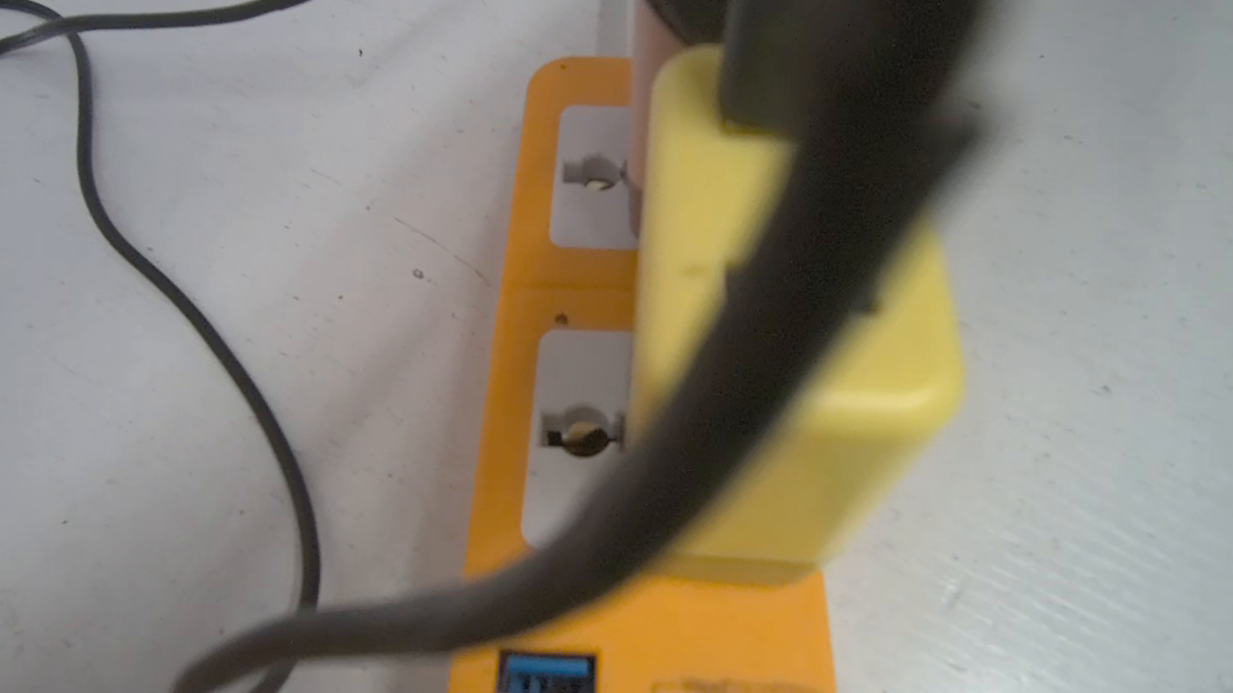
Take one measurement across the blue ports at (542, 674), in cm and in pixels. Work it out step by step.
Physical size ~ 1.4 cm
Opposite edges: (497, 673), (595, 677)
Apparent size = sqrt((595 - 497)**2 + (677 - 673)**2) = 98 px
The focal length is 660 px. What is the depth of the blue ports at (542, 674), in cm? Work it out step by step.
Distance from the camera = focal length * physical size / apparent size = 660 * 1.4 / 98 = 9.4 cm
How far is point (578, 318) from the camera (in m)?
0.120
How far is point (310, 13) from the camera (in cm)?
20.6
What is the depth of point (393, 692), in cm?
12.0
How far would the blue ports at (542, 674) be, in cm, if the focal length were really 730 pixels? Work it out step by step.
Distance from the camera = focal length * physical size / apparent size = 730 * 1.4 / 98 = 10.4 cm
